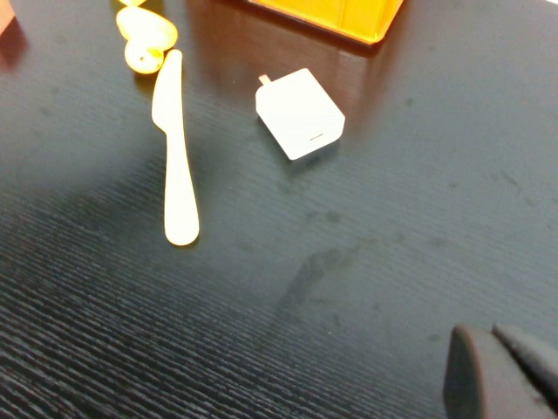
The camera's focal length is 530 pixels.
Locate the yellow plastic knife with one point.
Answer: (172, 148)
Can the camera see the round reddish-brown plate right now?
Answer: no
Locate the matte black tabletop and estimate the distance from the camera (centimeters).
Answer: (367, 263), 35.6 cm
Find the distance between the spot at pixel (131, 355) and the camera. Report lengths in centimeters. Number only.
Answer: 32.4
